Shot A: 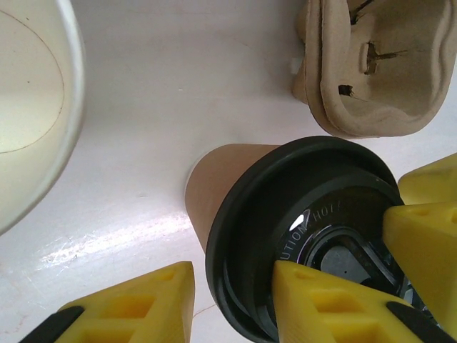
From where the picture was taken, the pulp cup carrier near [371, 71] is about 20.3cm away.
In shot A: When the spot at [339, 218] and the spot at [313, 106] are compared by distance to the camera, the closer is the spot at [339, 218].
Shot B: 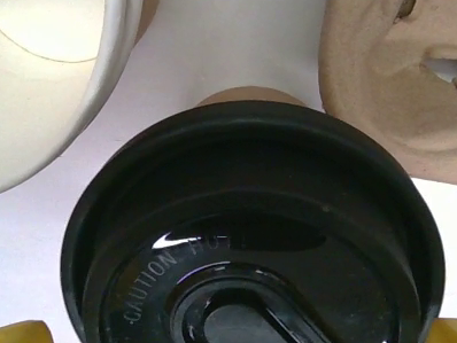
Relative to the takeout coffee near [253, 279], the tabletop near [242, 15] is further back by 8.1cm.
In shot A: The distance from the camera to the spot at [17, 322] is 16.1cm.
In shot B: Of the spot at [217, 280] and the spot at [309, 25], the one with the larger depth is the spot at [309, 25].
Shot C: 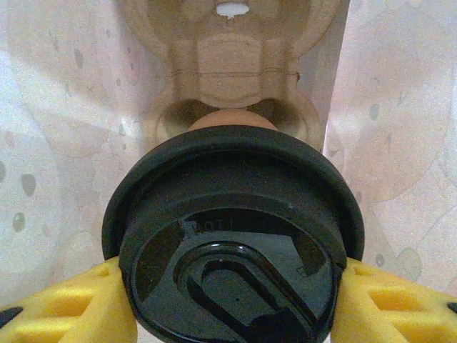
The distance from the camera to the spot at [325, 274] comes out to 7.8cm.
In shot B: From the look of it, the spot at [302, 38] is 16.9cm from the camera.
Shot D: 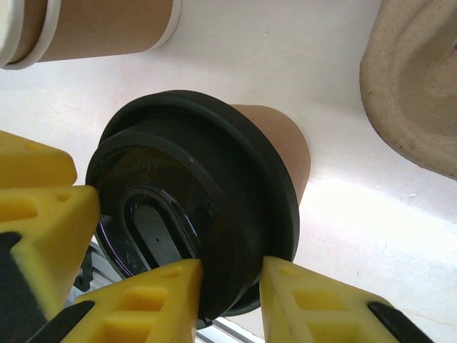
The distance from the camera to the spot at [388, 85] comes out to 8.8cm.
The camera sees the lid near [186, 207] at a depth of 8.4cm.
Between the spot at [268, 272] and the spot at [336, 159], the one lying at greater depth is the spot at [336, 159].
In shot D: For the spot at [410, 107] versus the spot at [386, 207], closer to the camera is the spot at [410, 107].
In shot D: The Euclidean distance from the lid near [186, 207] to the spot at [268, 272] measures 3.0cm.
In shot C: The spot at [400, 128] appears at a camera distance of 10.7cm.
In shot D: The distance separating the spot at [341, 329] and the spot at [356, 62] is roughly 12.8cm.
